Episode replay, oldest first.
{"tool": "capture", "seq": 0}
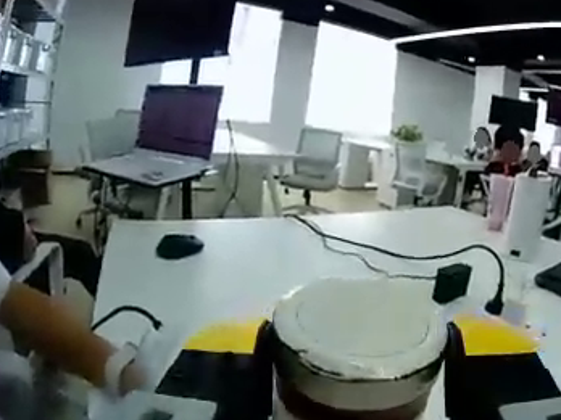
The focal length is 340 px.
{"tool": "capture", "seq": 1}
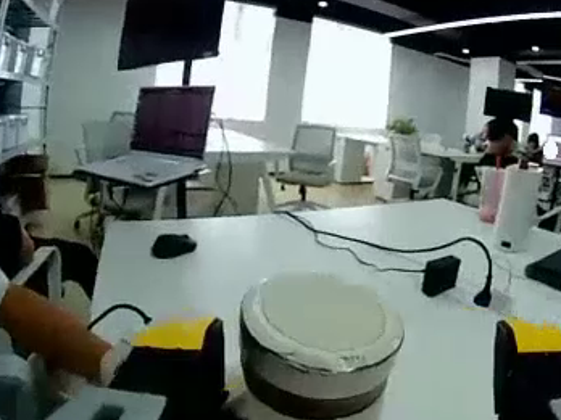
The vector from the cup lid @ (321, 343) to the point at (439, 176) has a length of 11.9 ft.
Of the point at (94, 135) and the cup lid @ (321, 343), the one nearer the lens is the cup lid @ (321, 343).
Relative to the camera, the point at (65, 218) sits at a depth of 9.0 ft.
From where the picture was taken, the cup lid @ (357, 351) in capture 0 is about 0.3 ft away.
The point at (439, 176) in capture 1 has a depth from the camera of 10.9 ft.
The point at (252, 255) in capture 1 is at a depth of 2.3 ft.
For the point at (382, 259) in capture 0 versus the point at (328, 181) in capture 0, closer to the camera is the point at (382, 259) in capture 0.
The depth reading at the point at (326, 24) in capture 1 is 15.7 ft.
